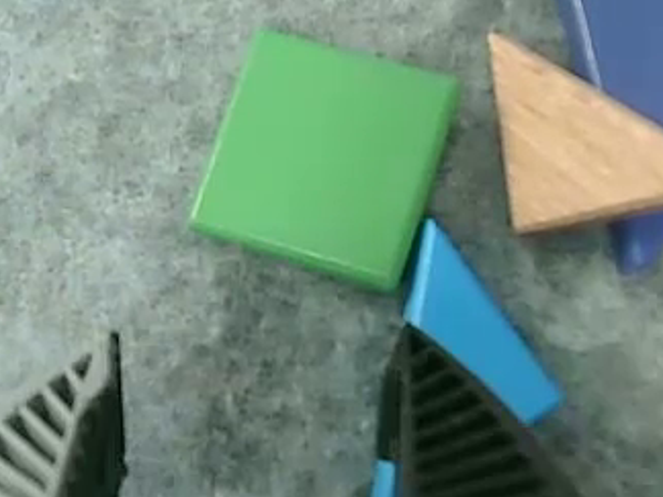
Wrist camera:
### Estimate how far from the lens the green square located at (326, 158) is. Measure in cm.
13.6 cm

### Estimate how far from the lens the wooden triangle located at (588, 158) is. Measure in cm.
12.7 cm

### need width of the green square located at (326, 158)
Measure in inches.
1.2 in

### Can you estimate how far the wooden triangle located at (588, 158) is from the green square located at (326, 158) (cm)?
3.5 cm

